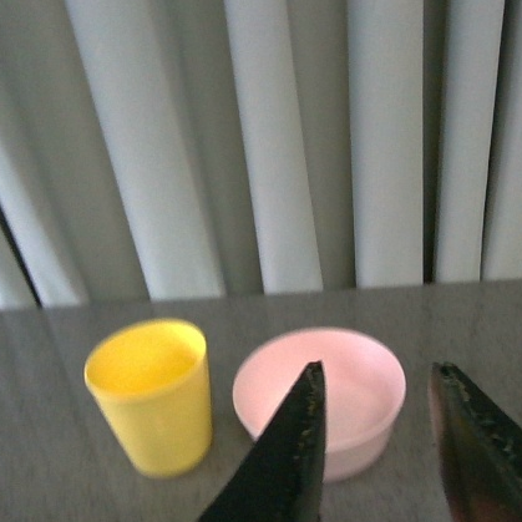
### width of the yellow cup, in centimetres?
7.1 centimetres

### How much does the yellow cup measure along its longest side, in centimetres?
11.1 centimetres

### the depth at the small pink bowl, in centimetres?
39.5 centimetres

